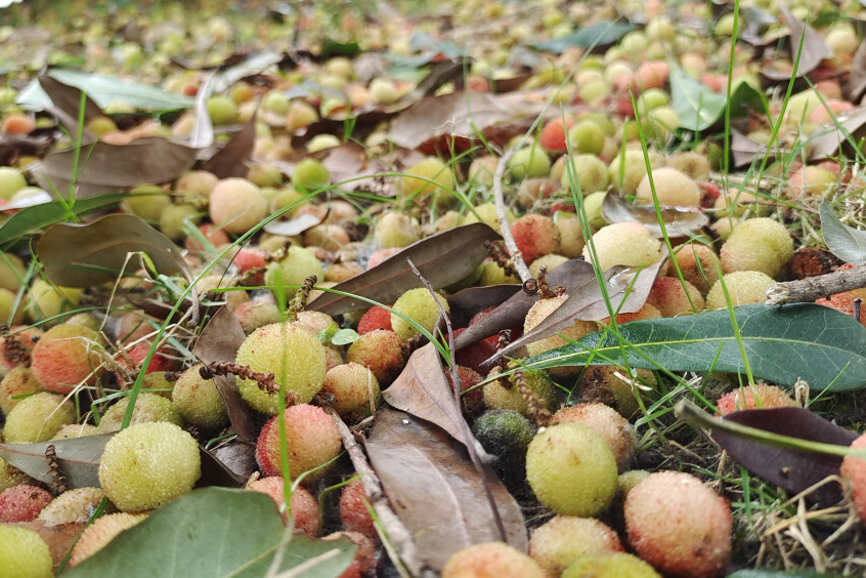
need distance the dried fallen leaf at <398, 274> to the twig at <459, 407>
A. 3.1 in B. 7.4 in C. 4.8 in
A
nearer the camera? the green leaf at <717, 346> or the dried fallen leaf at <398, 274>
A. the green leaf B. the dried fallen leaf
A
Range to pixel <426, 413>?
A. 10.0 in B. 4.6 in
A
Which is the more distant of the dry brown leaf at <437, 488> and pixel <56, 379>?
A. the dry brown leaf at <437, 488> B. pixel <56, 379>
B
